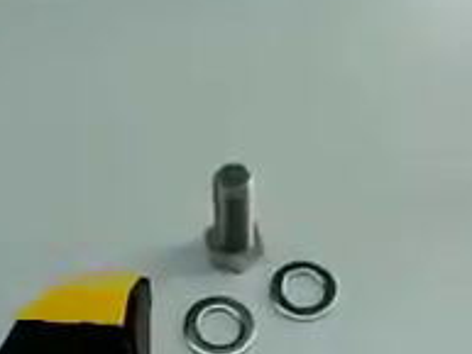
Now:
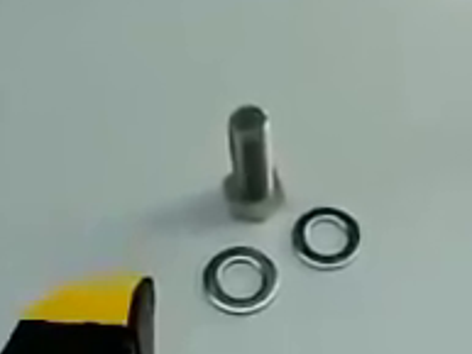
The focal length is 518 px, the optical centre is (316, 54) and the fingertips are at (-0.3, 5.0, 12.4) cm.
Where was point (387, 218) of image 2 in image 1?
[365, 271]
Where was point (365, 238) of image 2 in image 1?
[341, 291]
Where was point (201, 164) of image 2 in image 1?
[183, 215]
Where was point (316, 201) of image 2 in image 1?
[294, 255]
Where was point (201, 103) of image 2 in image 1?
[185, 155]
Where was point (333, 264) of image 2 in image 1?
[309, 316]
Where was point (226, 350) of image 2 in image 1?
out of view
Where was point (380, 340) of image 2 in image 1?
out of view
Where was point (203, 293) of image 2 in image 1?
[182, 337]
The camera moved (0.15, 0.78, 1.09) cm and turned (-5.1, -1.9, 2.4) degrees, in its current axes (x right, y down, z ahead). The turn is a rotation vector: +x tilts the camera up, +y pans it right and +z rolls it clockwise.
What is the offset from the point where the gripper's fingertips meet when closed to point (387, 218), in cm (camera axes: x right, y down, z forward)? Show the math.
Same point in image 1: (365, 271)
Lens distortion: too large to triangulate
Depth ≈ 26.8 cm
Right of the camera ≈ 3.8 cm
Down from the camera ≈ 8.9 cm
Offset = (right, down, depth) - fingertips = (3.8, 8.9, 26.8) - (-0.3, 5.0, 12.4) = (4.1, 3.9, 14.4) cm
Between the fingers? no
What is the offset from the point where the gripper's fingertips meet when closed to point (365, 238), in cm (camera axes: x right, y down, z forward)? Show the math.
Same point in image 1: (341, 291)
Lens distortion: too large to triangulate
Depth ≈ 25.8 cm
Right of the camera ≈ 2.6 cm
Down from the camera ≈ 9.6 cm
Offset = (right, down, depth) - fingertips = (2.6, 9.6, 25.8) - (-0.3, 5.0, 12.4) = (2.9, 4.6, 13.4) cm
Between the fingers? no
